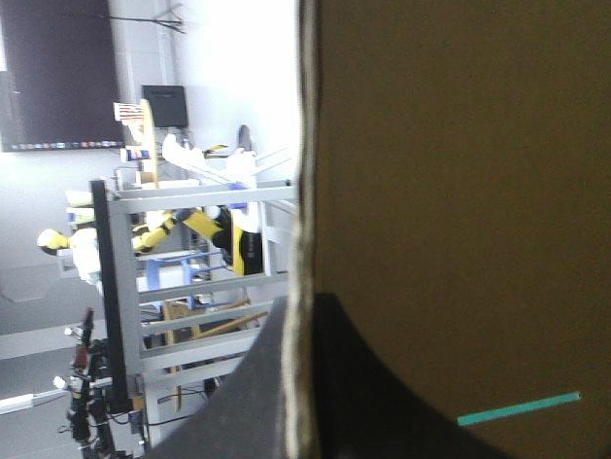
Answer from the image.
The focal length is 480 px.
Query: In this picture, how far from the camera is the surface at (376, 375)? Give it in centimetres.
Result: 8.1 centimetres
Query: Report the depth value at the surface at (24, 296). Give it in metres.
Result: 5.194 metres
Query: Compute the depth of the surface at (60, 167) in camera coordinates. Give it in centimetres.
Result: 507.4 centimetres
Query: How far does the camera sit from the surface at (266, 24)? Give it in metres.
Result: 2.718 metres
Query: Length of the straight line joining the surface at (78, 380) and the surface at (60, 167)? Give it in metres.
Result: 3.969 metres
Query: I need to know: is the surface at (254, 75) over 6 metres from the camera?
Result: No
